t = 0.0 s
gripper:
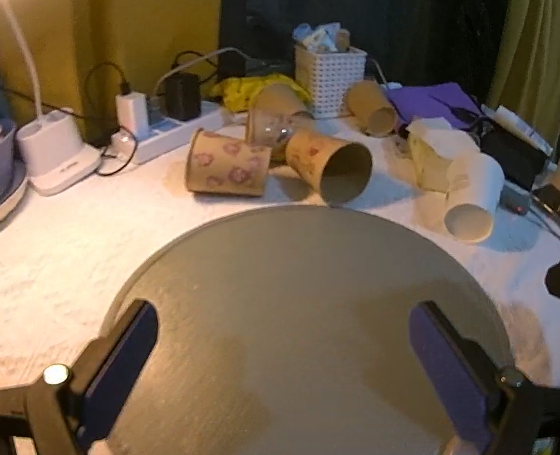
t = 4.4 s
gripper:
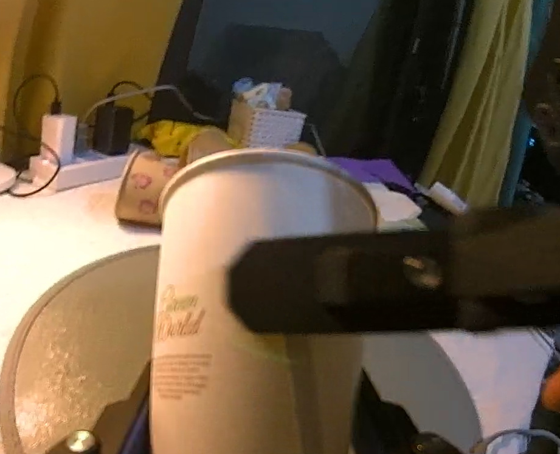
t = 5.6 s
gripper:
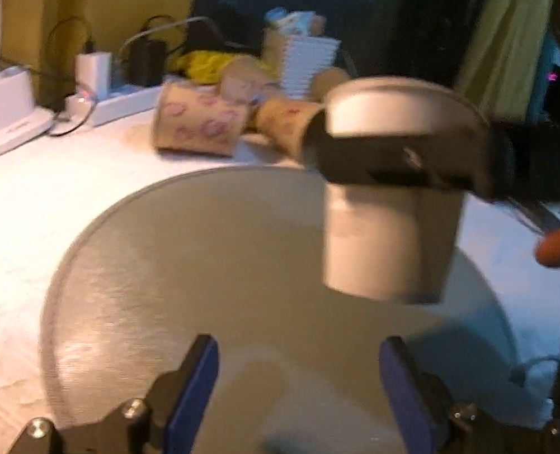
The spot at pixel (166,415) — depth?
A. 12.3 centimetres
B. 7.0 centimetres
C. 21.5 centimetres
B.
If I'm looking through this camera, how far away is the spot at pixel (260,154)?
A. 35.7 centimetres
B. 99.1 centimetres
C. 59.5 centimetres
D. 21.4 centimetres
A.
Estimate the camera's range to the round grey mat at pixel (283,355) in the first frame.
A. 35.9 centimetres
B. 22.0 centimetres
B.
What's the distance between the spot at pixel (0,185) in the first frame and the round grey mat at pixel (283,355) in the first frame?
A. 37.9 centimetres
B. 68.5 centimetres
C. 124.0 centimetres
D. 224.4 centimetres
A.
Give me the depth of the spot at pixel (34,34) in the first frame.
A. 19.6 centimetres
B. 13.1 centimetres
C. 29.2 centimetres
C.
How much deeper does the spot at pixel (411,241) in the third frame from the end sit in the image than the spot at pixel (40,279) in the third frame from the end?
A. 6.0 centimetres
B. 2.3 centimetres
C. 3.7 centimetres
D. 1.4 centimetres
A.
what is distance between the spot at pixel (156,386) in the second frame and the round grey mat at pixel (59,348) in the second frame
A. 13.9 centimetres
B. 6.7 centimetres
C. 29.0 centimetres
A.
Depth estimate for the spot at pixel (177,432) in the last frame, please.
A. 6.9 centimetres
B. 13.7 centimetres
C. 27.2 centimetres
A.
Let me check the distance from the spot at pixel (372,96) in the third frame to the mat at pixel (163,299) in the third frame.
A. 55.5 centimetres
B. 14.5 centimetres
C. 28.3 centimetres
B.
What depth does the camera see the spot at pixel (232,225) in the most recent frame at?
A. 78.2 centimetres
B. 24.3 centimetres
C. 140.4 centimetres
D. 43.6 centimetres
B.
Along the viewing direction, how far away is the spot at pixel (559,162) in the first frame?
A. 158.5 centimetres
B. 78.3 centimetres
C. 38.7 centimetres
C.
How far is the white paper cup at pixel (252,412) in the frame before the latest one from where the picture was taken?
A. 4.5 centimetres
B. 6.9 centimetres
B.
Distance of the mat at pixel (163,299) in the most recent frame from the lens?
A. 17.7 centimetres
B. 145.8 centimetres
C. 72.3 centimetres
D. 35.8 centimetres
A.
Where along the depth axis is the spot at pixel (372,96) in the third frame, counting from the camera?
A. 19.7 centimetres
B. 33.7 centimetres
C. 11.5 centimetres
C.
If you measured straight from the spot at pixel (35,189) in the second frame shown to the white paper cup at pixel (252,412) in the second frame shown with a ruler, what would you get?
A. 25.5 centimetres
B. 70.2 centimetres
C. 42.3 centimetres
C.
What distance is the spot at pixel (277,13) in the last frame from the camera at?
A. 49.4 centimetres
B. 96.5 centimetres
A.
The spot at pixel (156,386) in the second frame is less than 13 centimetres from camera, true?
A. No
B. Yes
B.
